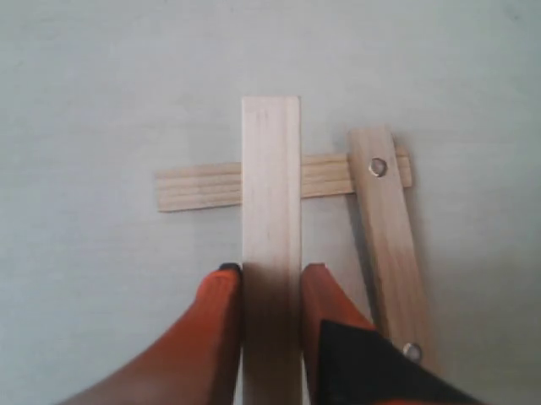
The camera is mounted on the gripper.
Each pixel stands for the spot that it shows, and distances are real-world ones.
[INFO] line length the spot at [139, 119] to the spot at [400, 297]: 13.0 cm.
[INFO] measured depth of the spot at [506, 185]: 19.1 cm.
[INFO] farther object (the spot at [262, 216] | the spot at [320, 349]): The spot at [262, 216].
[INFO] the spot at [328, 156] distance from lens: 18.1 cm.
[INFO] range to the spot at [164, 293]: 16.3 cm.
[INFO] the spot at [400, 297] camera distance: 16.3 cm.
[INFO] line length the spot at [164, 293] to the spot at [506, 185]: 15.8 cm.
